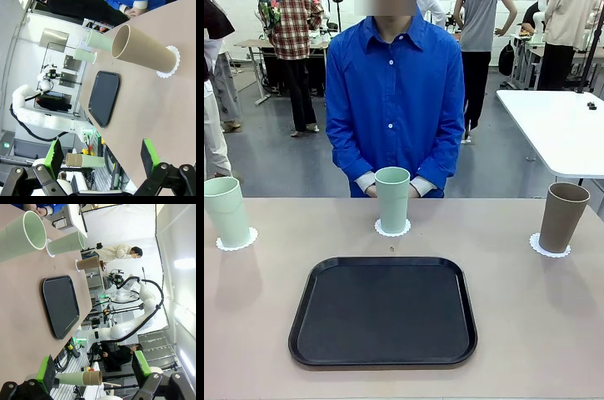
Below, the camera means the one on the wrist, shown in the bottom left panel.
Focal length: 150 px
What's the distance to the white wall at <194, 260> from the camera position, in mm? 2618
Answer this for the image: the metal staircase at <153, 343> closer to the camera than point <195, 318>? no
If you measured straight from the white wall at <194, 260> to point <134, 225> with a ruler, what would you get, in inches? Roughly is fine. 61
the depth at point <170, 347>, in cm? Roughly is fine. 419
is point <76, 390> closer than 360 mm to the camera no
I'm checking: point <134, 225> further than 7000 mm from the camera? no
